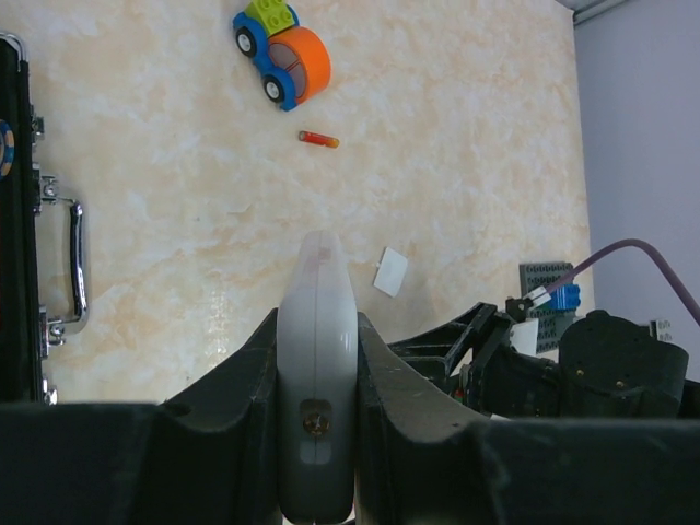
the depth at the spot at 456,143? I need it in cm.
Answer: The camera is 62.5 cm from the spot at 456,143.
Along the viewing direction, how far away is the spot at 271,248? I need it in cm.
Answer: Roughly 44.3 cm.
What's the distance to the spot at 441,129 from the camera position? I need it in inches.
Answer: About 23.9 in from the camera.
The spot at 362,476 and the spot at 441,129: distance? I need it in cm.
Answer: Estimated: 56.7 cm.
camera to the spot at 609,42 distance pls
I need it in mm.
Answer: The spot at 609,42 sits about 868 mm away.
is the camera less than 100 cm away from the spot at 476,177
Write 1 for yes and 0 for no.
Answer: 1
